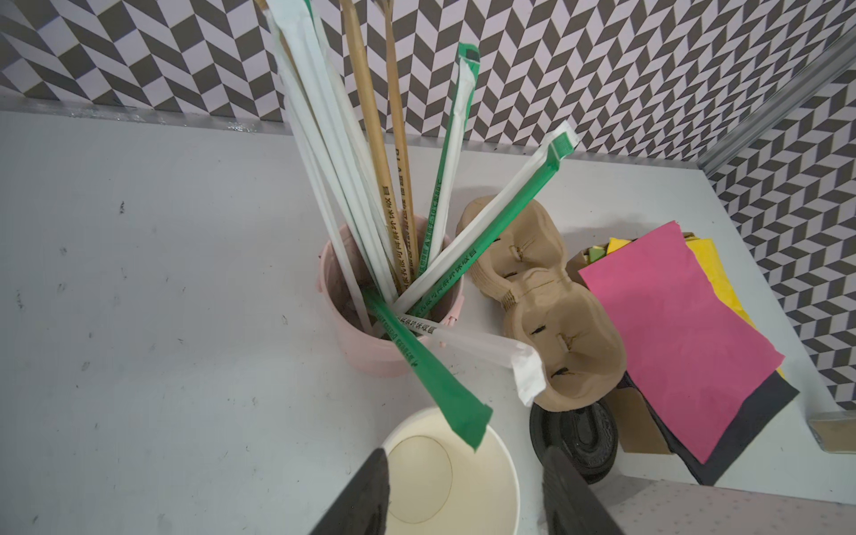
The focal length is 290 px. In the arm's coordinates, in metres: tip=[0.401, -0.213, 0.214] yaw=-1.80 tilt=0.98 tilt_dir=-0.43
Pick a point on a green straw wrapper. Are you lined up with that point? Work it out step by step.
Green straw wrapper: pixel (435, 384)
Where the gripper would land, going straight down: (395, 463)
Offset right in the picture: about -0.002 m
Offset up in the picture: about 0.028 m
Picture right, in the arm's axes = (cos(yaw), sin(yaw)) = (cos(-1.80), sin(-1.80)) = (-0.227, -0.974)
Picture up, in the arm's axes = (-sin(yaw), cos(yaw)) = (0.974, -0.227)
Move = offset right * picture right + offset up * picture up = -0.002 * (-0.227, -0.974) + 0.028 * (0.974, -0.227) = (0.028, -0.004) m
Goal = tip + move = (0.401, -0.213) + (0.028, -0.004) = (0.429, -0.217) m
Distance to move = sqrt(0.028^2 + (-0.004)^2) = 0.028 m
Lined up (within 0.02 m)? 0.028 >= 0.02, so no
